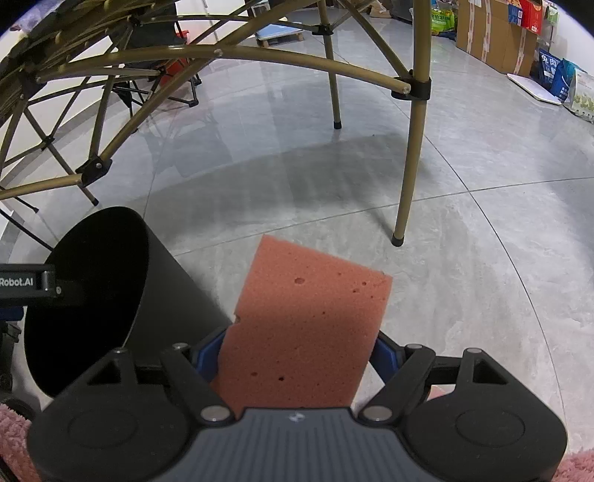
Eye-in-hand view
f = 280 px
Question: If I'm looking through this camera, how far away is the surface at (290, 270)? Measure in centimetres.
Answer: 12.2 cm.

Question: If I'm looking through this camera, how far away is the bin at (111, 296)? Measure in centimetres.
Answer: 34.7 cm.

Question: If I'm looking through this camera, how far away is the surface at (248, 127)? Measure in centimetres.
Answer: 78.3 cm.

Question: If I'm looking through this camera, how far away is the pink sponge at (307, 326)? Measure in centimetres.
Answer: 11.6 cm.

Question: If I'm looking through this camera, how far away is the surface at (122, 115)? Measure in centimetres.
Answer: 115.7 cm.

